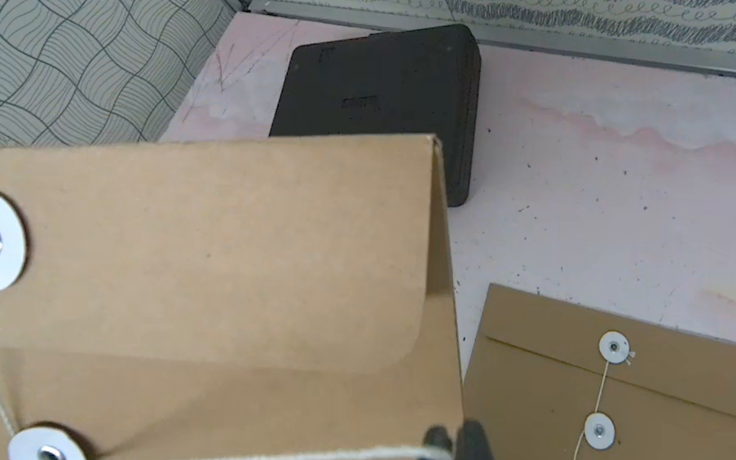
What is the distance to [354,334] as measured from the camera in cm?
13.1

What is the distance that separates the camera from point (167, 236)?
0.14 meters

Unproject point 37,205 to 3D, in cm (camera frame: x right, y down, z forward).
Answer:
(-8.1, -0.7, 15.1)

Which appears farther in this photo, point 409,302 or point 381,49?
point 381,49

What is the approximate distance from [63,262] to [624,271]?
0.45m

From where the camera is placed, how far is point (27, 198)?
15.1 cm

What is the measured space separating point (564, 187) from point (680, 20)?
200mm

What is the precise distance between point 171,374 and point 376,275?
68mm

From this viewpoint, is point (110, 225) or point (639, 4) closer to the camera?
point (110, 225)

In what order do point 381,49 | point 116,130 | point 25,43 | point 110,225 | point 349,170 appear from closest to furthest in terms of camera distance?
point 349,170, point 110,225, point 381,49, point 25,43, point 116,130

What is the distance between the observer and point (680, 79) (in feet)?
1.66

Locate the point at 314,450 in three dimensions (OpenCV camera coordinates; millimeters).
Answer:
(-12, 52, 157)

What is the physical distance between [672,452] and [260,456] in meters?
0.38

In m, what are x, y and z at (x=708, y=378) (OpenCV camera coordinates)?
(0.270, 0.109, 0.418)

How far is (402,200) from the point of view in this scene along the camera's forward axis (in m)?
0.12

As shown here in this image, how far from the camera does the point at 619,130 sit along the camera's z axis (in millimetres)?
518

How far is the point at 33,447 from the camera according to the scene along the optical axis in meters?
0.18

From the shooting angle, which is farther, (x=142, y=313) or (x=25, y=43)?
(x=25, y=43)

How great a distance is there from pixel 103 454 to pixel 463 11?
0.60m

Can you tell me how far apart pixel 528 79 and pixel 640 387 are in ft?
1.03

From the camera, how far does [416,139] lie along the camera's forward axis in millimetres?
119

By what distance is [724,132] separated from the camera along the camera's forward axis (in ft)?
1.54

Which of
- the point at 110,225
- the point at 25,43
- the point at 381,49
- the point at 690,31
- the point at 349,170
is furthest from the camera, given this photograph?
the point at 25,43
